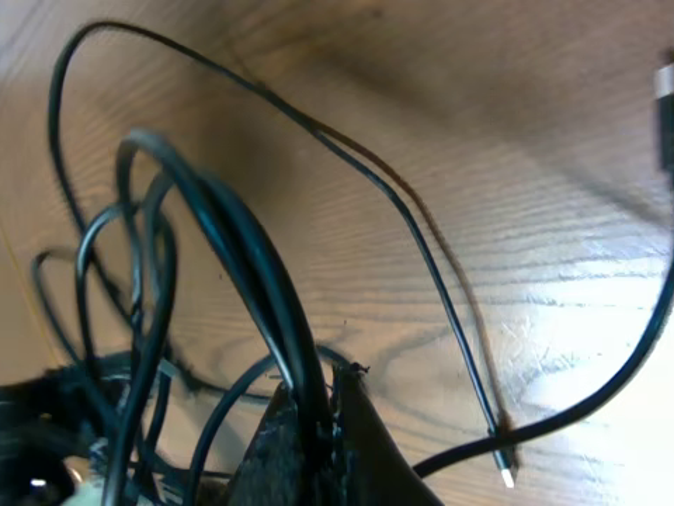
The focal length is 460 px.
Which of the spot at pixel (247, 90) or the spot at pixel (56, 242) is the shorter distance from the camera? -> spot at pixel (247, 90)
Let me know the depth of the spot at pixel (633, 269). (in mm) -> 205
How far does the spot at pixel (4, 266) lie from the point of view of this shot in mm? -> 815
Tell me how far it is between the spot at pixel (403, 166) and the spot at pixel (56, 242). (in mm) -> 597
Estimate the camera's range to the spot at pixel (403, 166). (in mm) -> 259
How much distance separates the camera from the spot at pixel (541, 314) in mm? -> 236
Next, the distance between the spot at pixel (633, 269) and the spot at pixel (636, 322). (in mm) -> 25
